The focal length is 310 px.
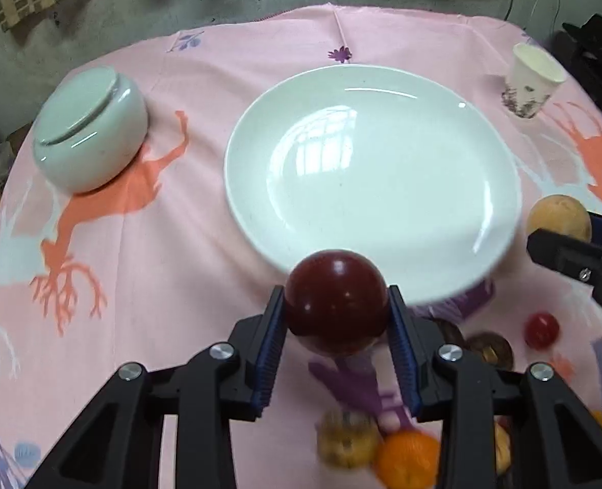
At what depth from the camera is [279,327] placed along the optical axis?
0.101 meters

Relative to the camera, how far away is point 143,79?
332 mm

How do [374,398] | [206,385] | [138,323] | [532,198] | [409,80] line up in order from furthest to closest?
1. [409,80]
2. [532,198]
3. [138,323]
4. [374,398]
5. [206,385]

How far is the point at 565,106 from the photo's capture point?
0.303 m

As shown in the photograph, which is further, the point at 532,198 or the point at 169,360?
the point at 532,198

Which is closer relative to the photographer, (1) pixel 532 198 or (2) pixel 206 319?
(2) pixel 206 319

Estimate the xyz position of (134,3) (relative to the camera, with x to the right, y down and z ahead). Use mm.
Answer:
(-504, -657, 598)

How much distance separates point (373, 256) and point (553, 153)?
26.7cm

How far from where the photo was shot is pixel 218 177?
270 millimetres

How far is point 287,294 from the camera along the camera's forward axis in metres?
0.107

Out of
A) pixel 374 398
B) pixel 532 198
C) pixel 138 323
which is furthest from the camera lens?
pixel 532 198

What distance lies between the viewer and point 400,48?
34.3 cm

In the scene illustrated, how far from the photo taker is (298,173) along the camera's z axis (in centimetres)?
26.5

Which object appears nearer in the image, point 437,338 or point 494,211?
point 437,338

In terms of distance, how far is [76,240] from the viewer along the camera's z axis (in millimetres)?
247

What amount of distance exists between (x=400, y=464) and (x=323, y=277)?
0.449ft

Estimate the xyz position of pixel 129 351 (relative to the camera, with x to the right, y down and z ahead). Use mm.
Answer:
(-133, 84, 206)

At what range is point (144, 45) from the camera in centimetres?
37.6

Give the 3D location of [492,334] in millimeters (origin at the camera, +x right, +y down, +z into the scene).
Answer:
(135, 69, 190)

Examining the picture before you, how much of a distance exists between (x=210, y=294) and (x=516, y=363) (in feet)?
0.794

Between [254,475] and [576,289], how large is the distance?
31.3cm

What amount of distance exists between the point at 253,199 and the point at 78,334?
7.60 inches

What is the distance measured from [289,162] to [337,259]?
18.3 cm
